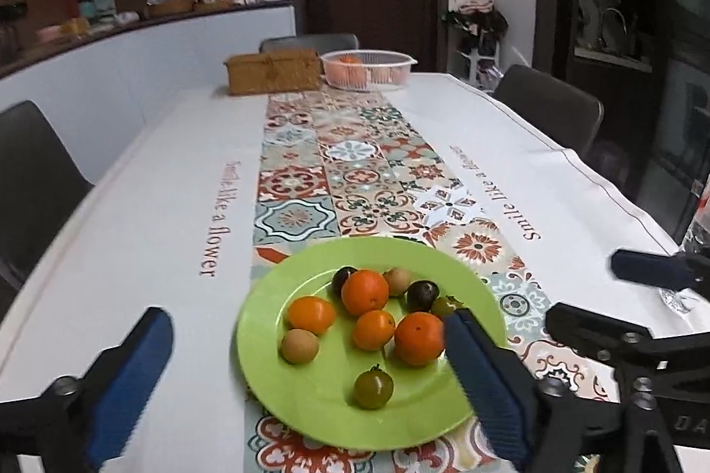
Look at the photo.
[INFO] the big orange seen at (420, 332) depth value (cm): 25.0
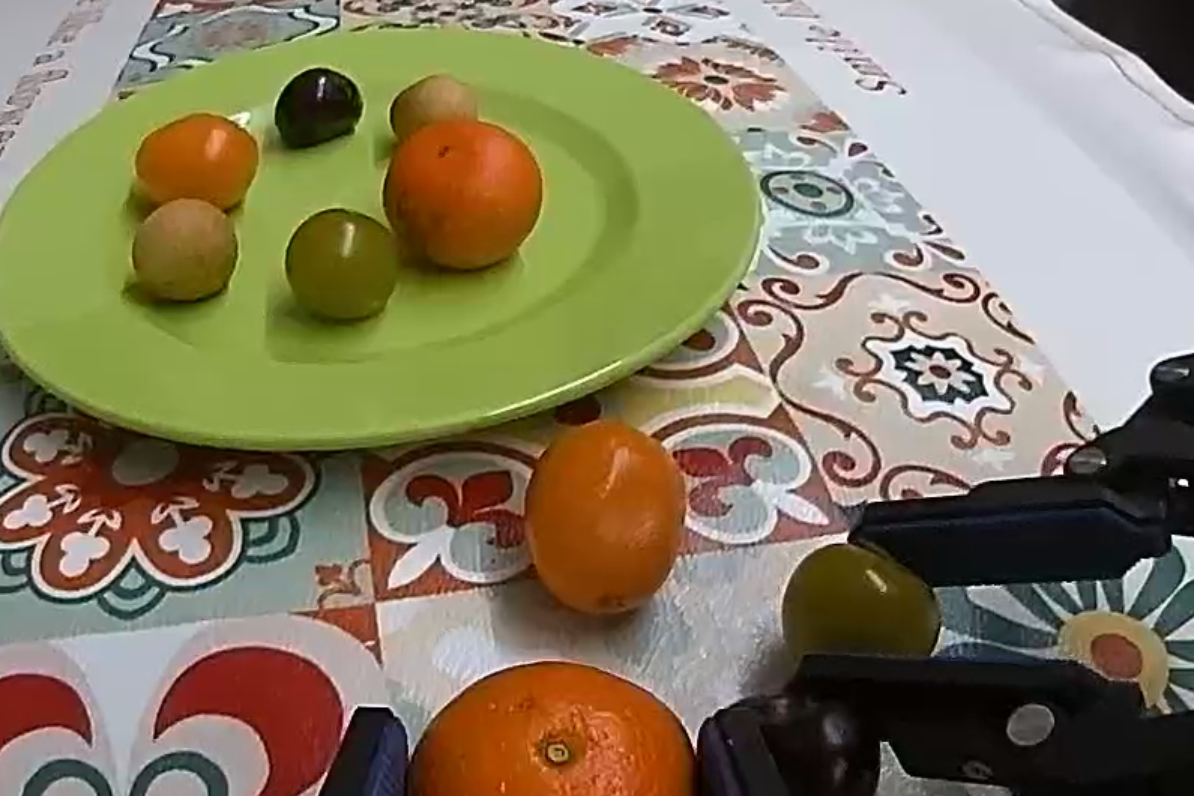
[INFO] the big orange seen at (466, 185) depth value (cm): 21.7
